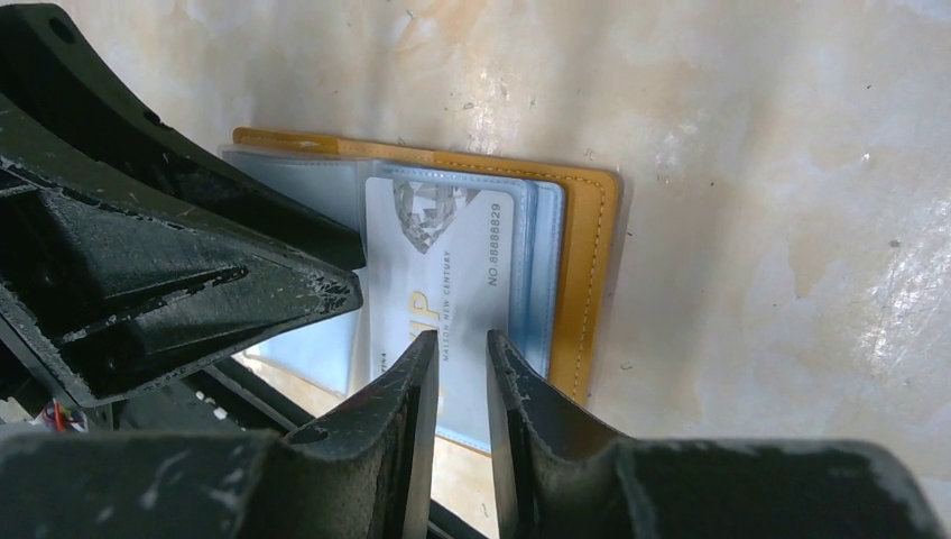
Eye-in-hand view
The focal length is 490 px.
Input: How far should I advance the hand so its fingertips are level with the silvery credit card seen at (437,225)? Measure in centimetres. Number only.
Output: 2.8
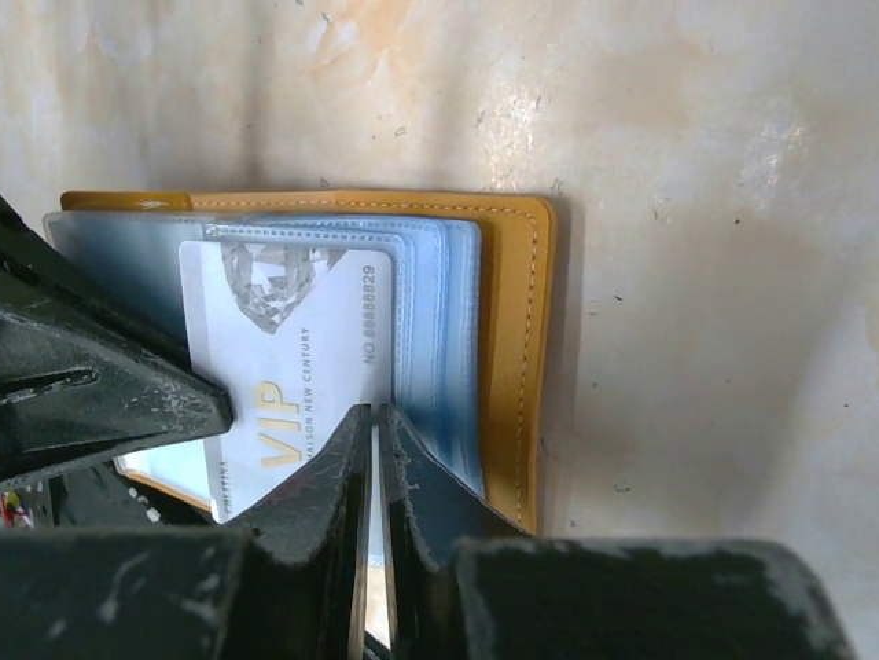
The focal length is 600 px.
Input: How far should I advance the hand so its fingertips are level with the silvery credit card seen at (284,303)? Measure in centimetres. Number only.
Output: 2.0
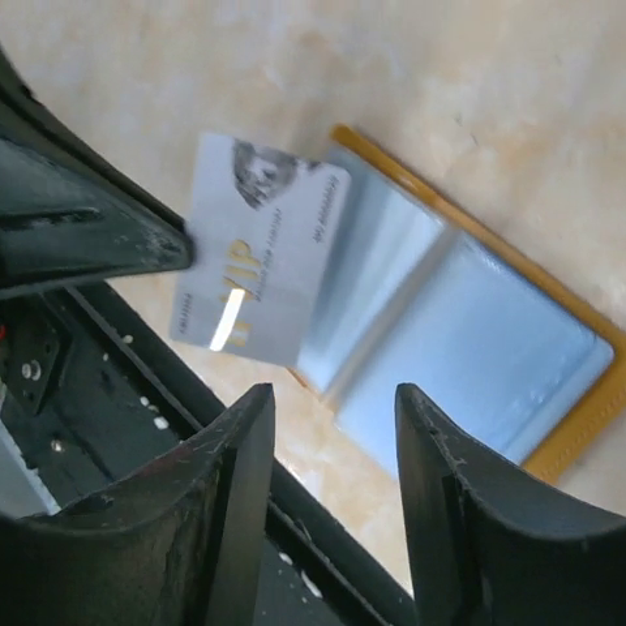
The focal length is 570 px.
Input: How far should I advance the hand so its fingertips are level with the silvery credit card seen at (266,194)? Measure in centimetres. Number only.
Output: 8.4
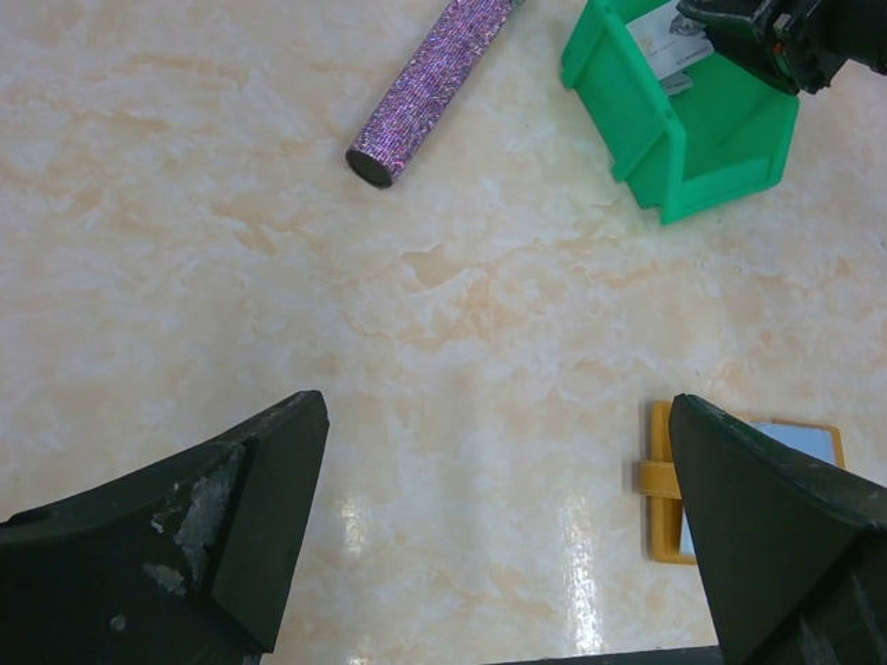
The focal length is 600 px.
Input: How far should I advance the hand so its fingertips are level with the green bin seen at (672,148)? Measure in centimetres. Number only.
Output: 27.2
